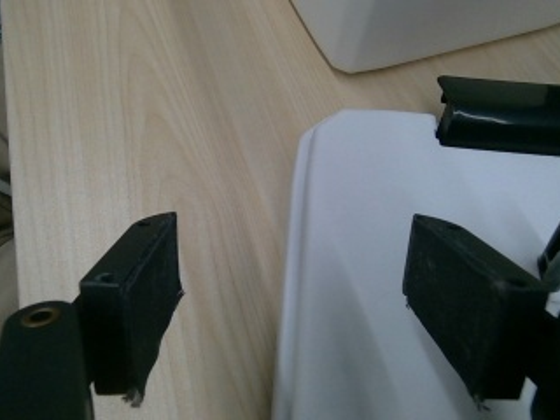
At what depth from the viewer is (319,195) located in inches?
5.85

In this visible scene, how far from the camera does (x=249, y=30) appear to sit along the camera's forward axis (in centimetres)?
22.3

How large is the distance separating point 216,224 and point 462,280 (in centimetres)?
11.3

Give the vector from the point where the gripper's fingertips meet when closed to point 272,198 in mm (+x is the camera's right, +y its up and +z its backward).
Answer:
(-5, 12, -65)

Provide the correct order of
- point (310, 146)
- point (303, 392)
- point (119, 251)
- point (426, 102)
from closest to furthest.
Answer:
point (119, 251) → point (303, 392) → point (310, 146) → point (426, 102)

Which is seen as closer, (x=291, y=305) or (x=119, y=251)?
(x=119, y=251)

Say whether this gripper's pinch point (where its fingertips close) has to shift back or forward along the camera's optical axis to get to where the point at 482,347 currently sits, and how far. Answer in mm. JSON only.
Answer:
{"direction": "back", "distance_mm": 40}

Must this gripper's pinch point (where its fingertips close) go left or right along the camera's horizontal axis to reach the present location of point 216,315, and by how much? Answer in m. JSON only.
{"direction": "left", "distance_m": 0.027}

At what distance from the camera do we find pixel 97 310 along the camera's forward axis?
6.6 centimetres

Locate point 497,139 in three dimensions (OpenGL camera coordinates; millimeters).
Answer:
(88, 29, -159)

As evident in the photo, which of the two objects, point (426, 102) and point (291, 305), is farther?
point (426, 102)

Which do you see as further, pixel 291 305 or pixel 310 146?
pixel 310 146

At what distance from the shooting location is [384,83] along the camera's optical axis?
211 mm

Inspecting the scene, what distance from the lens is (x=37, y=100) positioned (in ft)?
0.638

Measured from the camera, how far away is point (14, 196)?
0.171 meters

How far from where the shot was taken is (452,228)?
89 mm

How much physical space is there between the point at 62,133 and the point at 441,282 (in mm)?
186

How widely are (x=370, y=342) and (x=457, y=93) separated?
10.7 centimetres

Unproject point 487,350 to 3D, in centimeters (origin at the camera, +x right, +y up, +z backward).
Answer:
(3.7, -2.5, -7.1)

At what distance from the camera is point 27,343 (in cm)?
5.6

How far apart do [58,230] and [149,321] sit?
0.379 feet

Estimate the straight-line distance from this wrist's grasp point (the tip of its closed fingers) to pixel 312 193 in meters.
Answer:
0.040

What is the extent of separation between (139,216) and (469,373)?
141mm

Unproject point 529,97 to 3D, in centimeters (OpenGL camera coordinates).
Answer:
(10.3, 4.7, -16.4)

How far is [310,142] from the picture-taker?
0.166 metres

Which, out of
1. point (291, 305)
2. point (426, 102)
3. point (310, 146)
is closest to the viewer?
point (291, 305)

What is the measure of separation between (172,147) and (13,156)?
80mm
